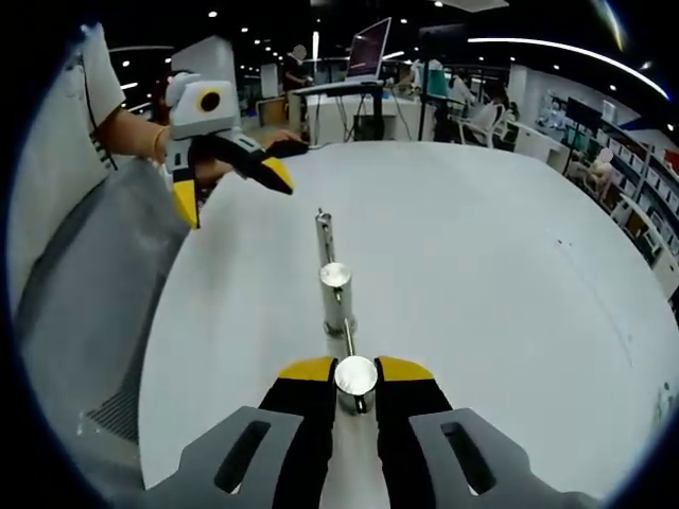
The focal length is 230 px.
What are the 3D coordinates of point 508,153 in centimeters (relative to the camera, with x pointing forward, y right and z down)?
(62.8, 60.1, -40.4)

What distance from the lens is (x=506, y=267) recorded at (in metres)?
0.219

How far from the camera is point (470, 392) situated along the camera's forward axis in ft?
0.422

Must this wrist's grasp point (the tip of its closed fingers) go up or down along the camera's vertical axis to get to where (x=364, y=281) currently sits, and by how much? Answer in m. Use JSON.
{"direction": "up", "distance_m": 0.041}

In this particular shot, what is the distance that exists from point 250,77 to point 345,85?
4.993 metres

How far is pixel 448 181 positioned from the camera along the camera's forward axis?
1.229ft

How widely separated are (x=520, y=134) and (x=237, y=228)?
3.628 m

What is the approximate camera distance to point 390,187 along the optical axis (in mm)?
352

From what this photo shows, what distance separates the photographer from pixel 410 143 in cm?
55.7

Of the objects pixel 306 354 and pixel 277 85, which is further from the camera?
pixel 277 85

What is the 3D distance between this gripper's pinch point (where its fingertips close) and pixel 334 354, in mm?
39

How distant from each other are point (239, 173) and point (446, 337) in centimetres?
27.0

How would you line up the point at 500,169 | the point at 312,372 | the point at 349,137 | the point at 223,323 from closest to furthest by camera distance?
1. the point at 312,372
2. the point at 223,323
3. the point at 500,169
4. the point at 349,137

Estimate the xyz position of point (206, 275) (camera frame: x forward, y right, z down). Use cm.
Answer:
(21.6, -16.3, 1.8)

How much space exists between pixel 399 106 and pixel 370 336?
6.777 feet

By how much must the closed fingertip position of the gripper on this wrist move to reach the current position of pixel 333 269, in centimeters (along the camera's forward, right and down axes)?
(0.9, -1.4, -5.5)

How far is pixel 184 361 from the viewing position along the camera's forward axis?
5.63 inches

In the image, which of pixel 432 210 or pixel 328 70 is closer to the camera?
pixel 432 210

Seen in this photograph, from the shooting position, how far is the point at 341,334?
0.551 ft

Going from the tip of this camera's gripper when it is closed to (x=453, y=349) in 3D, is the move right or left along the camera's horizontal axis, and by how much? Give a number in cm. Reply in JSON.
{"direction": "right", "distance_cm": 7.9}

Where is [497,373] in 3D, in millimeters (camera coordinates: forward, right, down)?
(136, 118, 92)

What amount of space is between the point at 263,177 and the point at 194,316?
0.508 feet

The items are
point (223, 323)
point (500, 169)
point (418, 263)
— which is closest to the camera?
point (223, 323)

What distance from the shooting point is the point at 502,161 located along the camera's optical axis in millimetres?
522

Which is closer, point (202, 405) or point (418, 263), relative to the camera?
point (202, 405)

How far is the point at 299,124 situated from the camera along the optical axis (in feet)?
10.039

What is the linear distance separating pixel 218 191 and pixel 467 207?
1.476 ft
